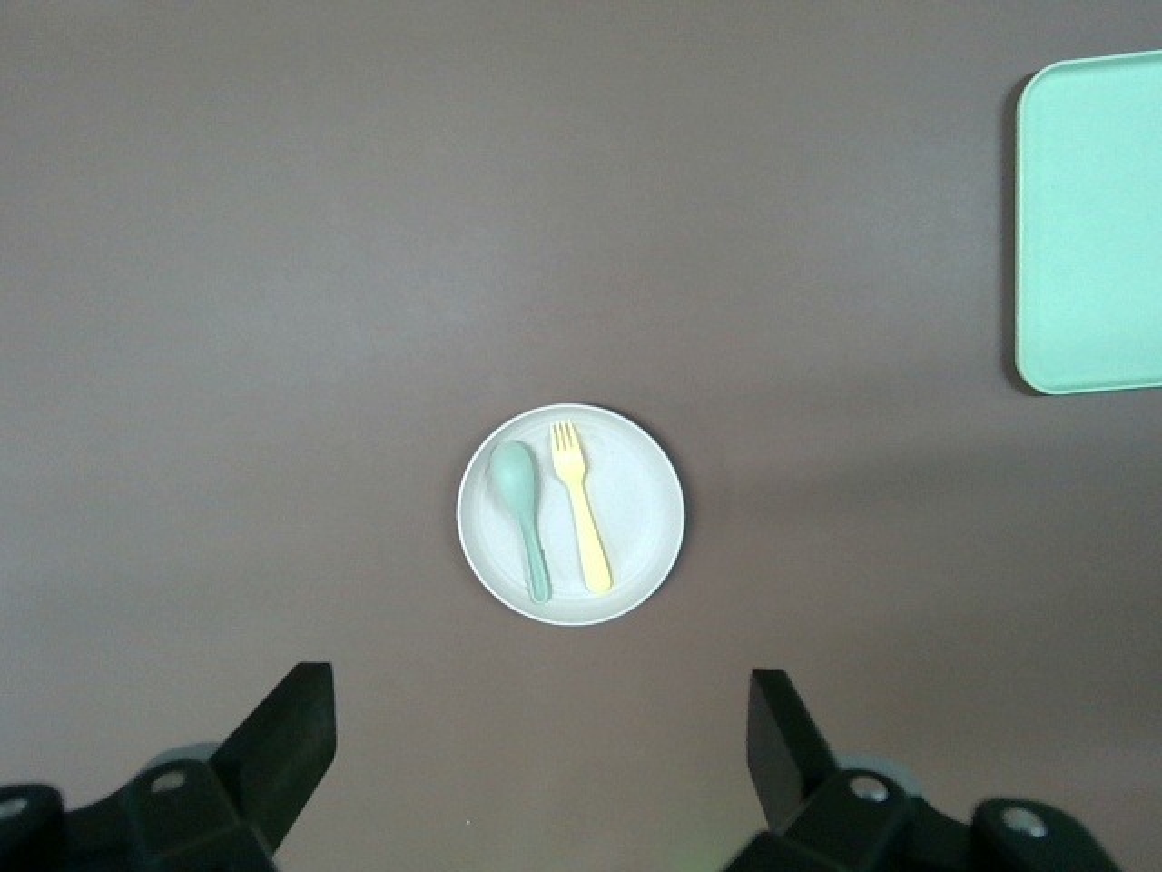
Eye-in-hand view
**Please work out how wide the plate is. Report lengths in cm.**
about 20.3 cm

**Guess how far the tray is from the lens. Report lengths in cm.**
about 57.6 cm

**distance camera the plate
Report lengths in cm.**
about 63.5 cm

